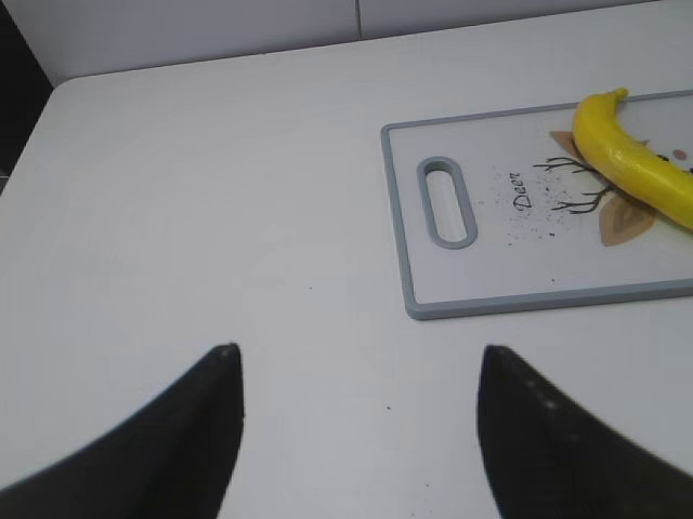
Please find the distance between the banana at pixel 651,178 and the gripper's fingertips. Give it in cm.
38.5

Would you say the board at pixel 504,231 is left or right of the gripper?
right

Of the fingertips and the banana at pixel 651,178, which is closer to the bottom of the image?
the fingertips

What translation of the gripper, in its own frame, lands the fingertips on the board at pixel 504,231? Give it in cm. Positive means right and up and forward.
12.3, -7.2, 31.3

